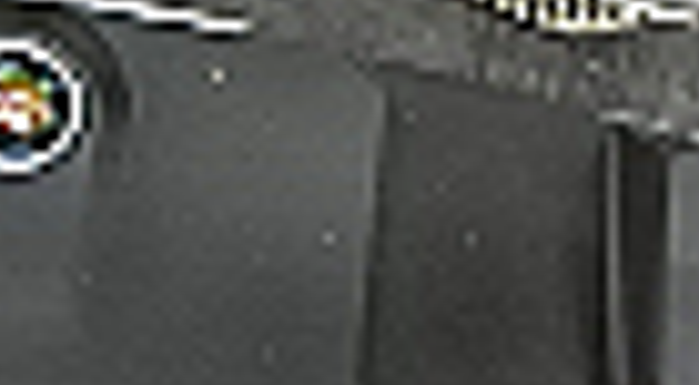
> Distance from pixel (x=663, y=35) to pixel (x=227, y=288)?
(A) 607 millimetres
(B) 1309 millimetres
A
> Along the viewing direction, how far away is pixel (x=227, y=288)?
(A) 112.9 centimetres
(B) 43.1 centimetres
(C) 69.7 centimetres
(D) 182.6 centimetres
B
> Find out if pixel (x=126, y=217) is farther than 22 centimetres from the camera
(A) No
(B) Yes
B
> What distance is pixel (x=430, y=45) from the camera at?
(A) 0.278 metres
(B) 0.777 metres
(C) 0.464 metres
B
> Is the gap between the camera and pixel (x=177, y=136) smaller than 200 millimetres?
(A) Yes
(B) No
B
